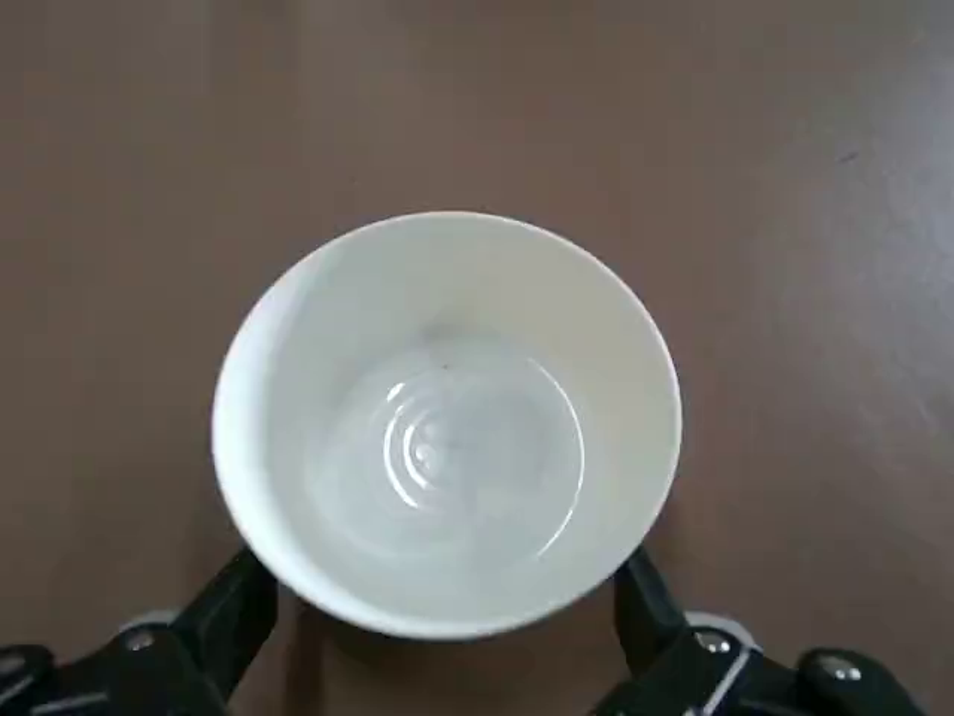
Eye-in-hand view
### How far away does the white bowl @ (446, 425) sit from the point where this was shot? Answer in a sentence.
The white bowl @ (446, 425) sits 18.5 cm from the camera.

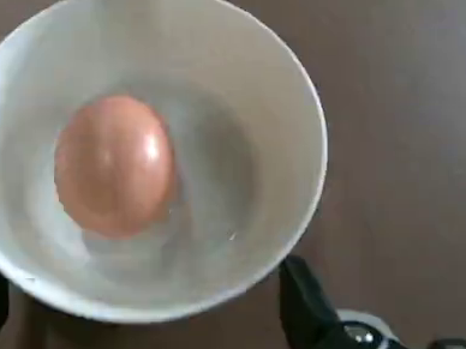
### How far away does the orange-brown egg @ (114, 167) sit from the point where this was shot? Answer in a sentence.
The orange-brown egg @ (114, 167) sits 14.9 cm from the camera.

